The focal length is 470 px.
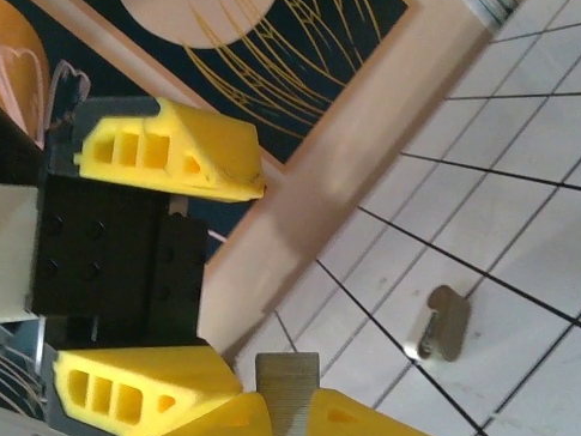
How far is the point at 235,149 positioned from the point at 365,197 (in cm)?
59.0

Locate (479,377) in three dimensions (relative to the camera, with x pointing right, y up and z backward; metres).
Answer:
(0.144, -0.121, -0.355)

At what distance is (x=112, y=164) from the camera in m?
0.148

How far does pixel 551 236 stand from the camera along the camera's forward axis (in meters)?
0.388

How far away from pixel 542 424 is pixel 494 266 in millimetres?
151

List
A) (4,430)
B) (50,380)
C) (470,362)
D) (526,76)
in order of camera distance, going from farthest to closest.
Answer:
1. (526,76)
2. (4,430)
3. (470,362)
4. (50,380)

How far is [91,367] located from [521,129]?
501mm

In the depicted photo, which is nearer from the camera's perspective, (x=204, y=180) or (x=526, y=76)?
(x=204, y=180)

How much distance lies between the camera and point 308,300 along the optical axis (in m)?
0.652

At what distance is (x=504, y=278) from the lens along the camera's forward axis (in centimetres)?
39.9

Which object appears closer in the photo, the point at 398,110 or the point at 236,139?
the point at 236,139

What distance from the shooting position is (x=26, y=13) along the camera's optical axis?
2.065 ft

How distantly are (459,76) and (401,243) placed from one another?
0.375 metres

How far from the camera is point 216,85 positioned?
0.705 meters

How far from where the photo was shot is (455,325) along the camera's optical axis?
1.285 feet

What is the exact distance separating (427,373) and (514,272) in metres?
0.112

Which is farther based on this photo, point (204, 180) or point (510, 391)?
point (510, 391)

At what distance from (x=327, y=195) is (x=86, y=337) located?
2.024 feet

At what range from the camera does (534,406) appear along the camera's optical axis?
308 mm

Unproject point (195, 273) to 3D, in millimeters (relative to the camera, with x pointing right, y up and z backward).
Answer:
(-41, -24, -203)

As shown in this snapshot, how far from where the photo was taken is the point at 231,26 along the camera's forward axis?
694 millimetres

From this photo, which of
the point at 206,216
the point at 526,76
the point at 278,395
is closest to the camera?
the point at 278,395

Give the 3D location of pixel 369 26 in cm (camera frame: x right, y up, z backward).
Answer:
(12.0, 28.9, -73.8)
